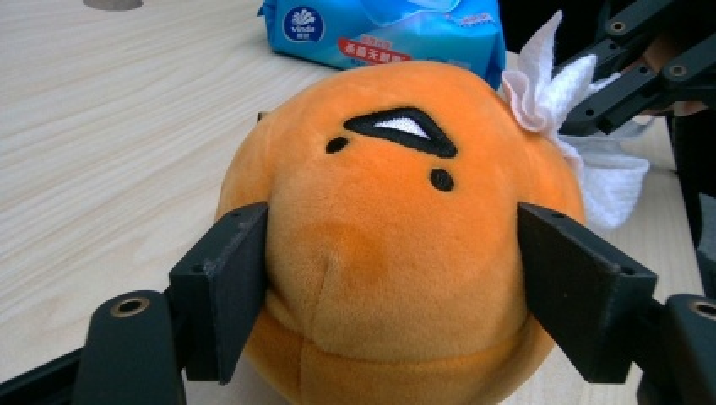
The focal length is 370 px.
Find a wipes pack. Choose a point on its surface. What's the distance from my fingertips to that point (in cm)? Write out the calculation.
Where the fingertips would meet: at (389, 226), depth ≈ 11.4 cm
Wipes pack: at (347, 34), depth ≈ 29.5 cm
Ahead = object depth − fingertip depth = 29.5 − 11.4 = 18.1 cm
Right of the fingertips ≈ -1.8 cm
Down from the fingertips ≈ -14.3 cm
Total distance = √(ahead² + right² + down²) = √(18.1² + (-1.8)² + (-14.3)²) = 23.1 cm
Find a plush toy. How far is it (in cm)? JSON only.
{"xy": [394, 164], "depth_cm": 7.7}
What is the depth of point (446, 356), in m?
0.07
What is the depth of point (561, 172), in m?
0.10
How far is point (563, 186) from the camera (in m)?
0.10
